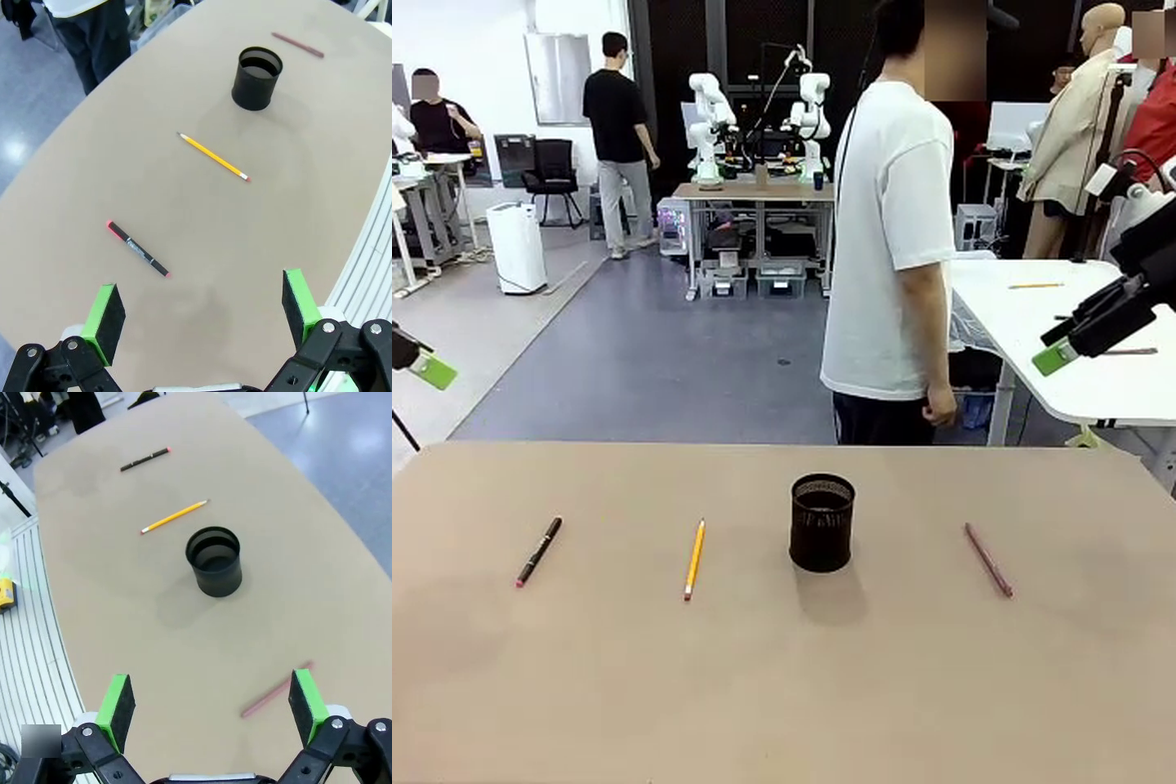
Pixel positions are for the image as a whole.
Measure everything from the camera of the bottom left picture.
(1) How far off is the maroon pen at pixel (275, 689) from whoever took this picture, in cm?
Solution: Around 43.8 cm.
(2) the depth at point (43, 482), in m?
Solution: 0.751 m, roughly.
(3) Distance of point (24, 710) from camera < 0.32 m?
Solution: No
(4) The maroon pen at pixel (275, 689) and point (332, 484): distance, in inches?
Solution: Straight line: 67.6 in.
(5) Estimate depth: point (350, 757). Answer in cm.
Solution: It's 8.7 cm away.
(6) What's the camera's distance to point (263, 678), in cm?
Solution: I'd say 44.9 cm.
